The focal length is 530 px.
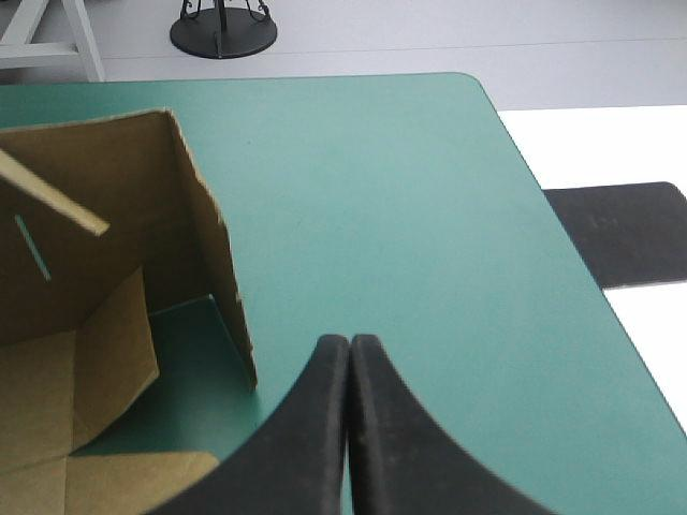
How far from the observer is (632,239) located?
79.3 cm

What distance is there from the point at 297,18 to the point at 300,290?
2.496 metres

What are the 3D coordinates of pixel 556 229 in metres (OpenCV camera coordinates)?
(0.207, -0.003, 0.514)

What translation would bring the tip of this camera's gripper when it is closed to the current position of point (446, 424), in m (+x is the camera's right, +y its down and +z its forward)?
(0.071, 0.102, 0.251)

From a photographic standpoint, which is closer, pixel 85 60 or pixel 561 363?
pixel 561 363

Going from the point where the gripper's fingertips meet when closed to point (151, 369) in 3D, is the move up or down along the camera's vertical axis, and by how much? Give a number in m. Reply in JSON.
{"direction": "down", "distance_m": 0.059}

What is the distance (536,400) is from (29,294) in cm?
37.1

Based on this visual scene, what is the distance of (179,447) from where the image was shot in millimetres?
355

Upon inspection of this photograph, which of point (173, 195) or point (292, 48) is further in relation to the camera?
point (292, 48)

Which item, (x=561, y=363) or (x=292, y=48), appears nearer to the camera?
(x=561, y=363)

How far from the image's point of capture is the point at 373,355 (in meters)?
0.106

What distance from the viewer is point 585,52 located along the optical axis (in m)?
2.481

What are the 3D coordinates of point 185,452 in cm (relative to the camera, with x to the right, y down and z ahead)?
(-10.3, 14.4, 35.1)

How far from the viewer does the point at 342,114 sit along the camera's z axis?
25.32 inches

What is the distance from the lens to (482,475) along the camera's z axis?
6.9 cm

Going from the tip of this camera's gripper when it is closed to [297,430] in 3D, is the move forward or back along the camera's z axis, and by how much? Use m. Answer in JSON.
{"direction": "back", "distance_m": 0.043}

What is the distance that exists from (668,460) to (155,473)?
1.114 ft

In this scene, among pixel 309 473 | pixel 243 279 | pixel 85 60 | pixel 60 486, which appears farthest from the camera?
pixel 85 60

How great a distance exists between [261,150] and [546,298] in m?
0.330

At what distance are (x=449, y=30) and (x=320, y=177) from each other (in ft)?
7.589

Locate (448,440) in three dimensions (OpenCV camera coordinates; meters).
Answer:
(0.016, 0.031, 0.079)

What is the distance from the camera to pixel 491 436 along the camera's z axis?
369mm

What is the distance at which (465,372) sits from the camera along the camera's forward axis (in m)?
0.402

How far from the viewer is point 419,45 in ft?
8.208

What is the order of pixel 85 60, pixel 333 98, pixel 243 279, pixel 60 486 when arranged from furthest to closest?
pixel 85 60, pixel 333 98, pixel 243 279, pixel 60 486

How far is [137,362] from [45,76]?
2282 millimetres

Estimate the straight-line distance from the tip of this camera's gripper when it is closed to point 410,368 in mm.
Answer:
294
